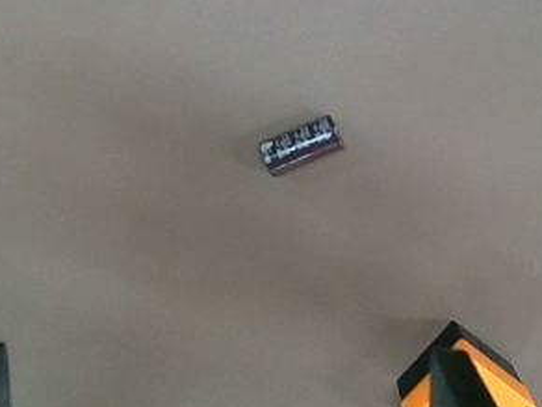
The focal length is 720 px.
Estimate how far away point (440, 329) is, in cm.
61.4
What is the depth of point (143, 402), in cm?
63.5
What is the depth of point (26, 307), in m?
0.622
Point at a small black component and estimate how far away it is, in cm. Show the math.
Pixel: (312, 140)
Edge pixels: (265, 160), (337, 130)
Size in pixels = √((337 - 265)² + (160 - 130)²) = 78 px
Actual size ≈ 6.1 cm
Depth = focal length · actual size / size in pixels = 720 · 6.1 / 78 = 56.3 cm
